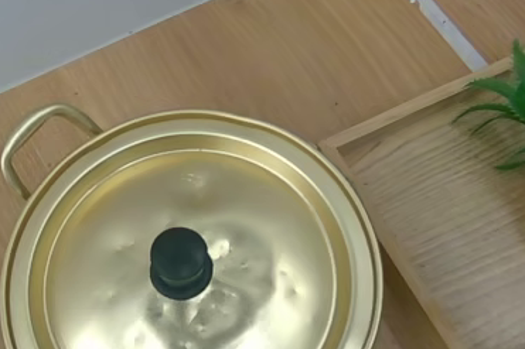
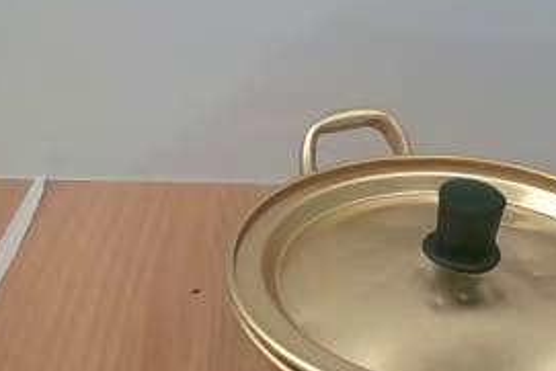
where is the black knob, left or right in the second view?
right
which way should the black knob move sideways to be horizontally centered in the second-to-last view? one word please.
right
